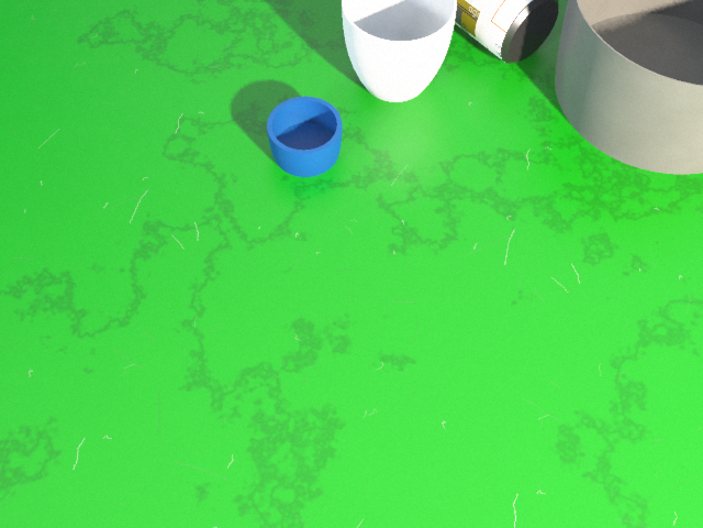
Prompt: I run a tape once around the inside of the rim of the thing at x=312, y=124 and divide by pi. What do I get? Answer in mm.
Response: 50

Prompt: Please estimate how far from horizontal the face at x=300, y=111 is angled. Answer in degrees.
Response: 87

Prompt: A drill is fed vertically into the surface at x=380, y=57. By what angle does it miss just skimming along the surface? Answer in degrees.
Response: 3

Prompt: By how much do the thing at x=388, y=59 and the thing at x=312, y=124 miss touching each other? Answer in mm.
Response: 38

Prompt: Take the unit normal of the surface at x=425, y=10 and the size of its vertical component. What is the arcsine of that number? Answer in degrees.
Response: 9

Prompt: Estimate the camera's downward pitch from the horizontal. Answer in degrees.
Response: 58

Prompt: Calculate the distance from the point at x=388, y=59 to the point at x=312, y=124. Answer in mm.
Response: 84

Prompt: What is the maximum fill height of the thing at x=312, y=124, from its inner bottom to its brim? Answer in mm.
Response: 25

